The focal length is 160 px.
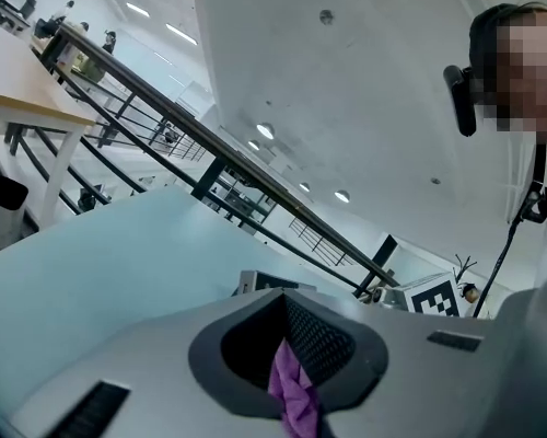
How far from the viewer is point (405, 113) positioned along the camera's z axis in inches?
74.70

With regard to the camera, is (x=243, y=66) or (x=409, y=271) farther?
(x=409, y=271)

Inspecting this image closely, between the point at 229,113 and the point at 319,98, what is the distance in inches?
132.25

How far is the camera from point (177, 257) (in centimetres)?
29.2

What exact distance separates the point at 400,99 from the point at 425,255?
4655mm

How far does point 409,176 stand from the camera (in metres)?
2.818

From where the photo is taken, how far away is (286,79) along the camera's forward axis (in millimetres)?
2750

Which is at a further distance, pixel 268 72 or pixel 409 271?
pixel 409 271

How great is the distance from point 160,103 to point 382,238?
234.33 inches

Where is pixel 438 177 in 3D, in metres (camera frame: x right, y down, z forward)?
(3.199, -0.728, 2.291)

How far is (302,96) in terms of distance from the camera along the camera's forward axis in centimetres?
297.9

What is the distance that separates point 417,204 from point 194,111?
6614 millimetres

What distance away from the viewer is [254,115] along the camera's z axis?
4539 mm

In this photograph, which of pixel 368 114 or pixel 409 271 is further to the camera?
pixel 409 271

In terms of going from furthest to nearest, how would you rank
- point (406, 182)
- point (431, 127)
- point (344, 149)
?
point (344, 149)
point (406, 182)
point (431, 127)

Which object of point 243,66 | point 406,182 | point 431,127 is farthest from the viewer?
point 406,182

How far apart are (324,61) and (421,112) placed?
1.807 meters

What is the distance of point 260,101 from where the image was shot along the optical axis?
3.783 metres

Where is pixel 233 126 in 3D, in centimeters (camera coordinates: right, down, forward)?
(-163.8, -363.4, 591.3)

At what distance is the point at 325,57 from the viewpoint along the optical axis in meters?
1.891

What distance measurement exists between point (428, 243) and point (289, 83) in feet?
18.290

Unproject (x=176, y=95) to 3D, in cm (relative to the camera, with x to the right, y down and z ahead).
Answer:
(-290.6, -349.2, 372.2)

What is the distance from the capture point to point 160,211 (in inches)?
14.75
